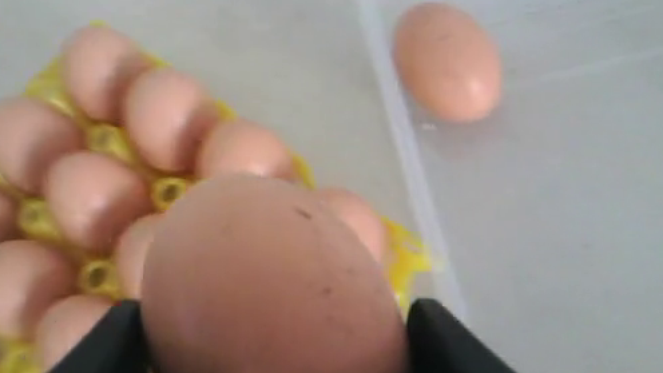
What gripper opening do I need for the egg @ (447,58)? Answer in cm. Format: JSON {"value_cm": 4.7}
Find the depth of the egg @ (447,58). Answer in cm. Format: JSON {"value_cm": 29.3}
